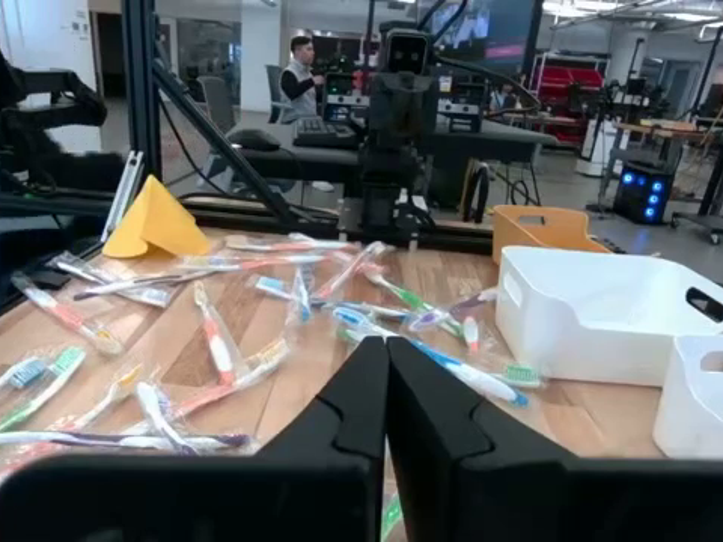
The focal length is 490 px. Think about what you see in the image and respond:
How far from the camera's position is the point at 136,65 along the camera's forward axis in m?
0.672

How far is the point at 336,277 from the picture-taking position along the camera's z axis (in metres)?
0.590

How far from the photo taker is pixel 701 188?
16.165 feet

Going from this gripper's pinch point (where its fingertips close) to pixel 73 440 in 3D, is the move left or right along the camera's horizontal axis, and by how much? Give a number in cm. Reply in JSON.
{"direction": "left", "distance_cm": 18.2}

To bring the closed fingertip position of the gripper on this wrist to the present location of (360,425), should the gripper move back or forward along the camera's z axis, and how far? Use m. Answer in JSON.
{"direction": "back", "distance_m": 0.044}

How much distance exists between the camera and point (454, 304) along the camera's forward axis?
0.572 meters

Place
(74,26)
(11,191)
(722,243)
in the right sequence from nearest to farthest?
(11,191), (74,26), (722,243)

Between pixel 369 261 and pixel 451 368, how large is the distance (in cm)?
28.2

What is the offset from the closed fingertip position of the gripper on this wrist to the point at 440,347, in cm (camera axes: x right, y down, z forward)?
(7.1, 5.5, 36.8)

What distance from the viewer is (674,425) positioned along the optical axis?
347 mm

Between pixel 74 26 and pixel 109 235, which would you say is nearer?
pixel 109 235

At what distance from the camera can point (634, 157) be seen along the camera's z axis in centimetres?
496.3

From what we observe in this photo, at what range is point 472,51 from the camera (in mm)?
1102

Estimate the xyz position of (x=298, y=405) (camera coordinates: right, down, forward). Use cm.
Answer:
(-4.8, 10.3, 37.1)

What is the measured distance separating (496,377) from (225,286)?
30.7cm

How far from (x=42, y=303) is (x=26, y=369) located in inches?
4.84

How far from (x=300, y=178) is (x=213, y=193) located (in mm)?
261

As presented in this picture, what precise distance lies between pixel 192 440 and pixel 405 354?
10.58 inches

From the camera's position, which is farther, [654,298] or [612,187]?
[612,187]

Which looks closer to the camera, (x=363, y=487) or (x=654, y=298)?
(x=363, y=487)

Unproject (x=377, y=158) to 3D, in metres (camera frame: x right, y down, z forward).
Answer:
(0.022, -0.161, 0.705)

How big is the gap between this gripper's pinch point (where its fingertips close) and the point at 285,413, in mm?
272

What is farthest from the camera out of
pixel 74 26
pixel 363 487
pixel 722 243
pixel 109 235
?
pixel 722 243

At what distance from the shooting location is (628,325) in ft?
1.805

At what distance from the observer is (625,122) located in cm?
480.3

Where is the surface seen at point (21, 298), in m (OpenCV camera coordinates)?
(-0.345, 0.028, 0.477)

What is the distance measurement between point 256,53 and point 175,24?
0.728 metres
